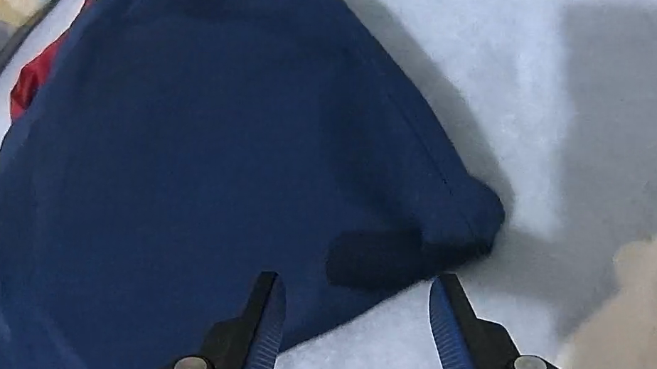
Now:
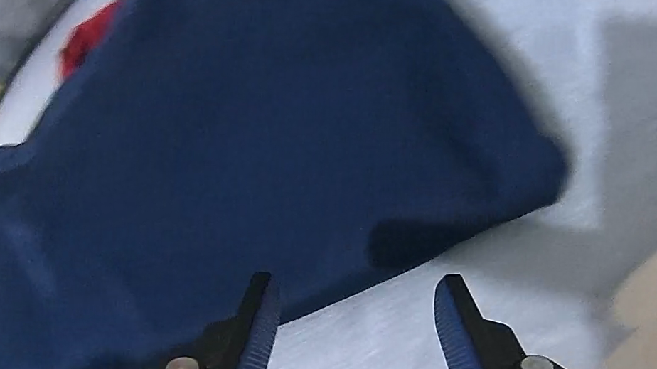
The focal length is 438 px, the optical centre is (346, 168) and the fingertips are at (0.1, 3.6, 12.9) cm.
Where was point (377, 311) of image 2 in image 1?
out of view
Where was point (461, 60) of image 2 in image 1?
[384, 97]
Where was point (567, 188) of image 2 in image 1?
[508, 233]
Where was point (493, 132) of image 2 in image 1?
[420, 178]
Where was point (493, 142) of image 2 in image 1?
[425, 187]
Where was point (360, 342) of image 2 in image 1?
out of view
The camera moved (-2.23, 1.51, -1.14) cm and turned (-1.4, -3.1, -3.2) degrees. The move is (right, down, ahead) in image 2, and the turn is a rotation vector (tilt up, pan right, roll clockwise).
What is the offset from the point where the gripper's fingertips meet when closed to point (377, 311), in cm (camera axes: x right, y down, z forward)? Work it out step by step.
In image 1: out of view, so can't triangulate
Estimated depth ≈ 17.2 cm
Right of the camera ≈ 1.2 cm
Down from the camera ≈ 5.8 cm
From the fingertips = (right, down, depth) − fingertips = (1.2, 5.8, 17.2) − (0.1, 3.6, 12.9) = (1.1, 2.2, 4.3) cm
Between the fingers? no
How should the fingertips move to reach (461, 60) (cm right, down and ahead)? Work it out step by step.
In image 1: (384, 97)
Lens distortion: too large to triangulate
Estimated depth ≈ 17.0 cm
Right of the camera ≈ 4.7 cm
Down from the camera ≈ -4.4 cm
From the fingertips = (right, down, depth) − fingertips = (4.7, -4.4, 17.0) − (0.1, 3.6, 12.9) = (4.6, -8.0, 4.1) cm
Between the fingers? no
